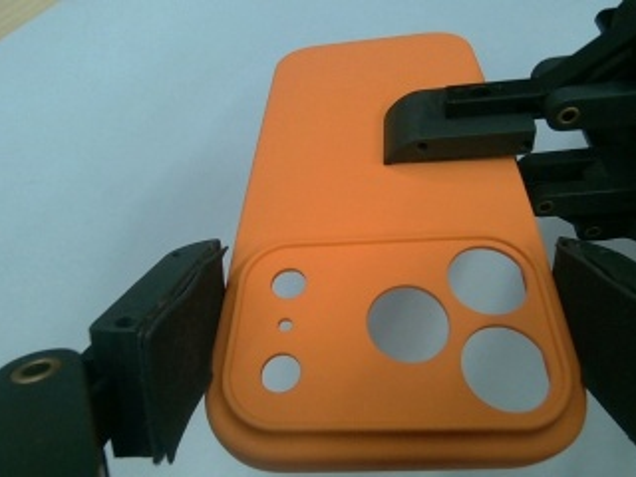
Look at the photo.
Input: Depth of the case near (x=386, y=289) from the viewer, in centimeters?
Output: 9.1
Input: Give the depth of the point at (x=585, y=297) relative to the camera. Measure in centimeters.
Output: 7.9
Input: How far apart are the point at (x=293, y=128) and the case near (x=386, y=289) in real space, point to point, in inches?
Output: 2.8
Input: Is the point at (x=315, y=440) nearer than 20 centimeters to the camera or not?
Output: Yes
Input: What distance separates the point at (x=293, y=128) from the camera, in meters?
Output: 0.140
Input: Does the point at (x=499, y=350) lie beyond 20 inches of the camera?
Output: No
